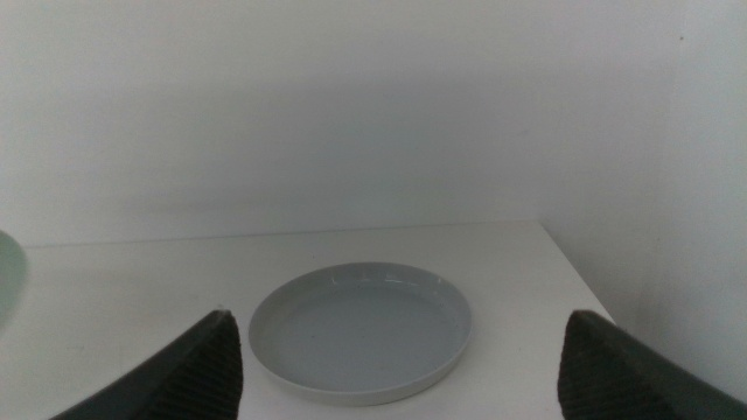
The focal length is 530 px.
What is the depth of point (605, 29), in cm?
58.5
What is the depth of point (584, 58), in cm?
59.6
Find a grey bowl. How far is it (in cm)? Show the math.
Pixel: (363, 330)
Edge pixels: (249, 334), (470, 334)
Size in pixels = 470 - 249 = 221 px
Actual size ~ 18.0 cm
Distance from the camera = focal length * actual size / size in pixels = 530 * 18.0 / 221 = 43.2 cm
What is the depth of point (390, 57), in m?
0.591
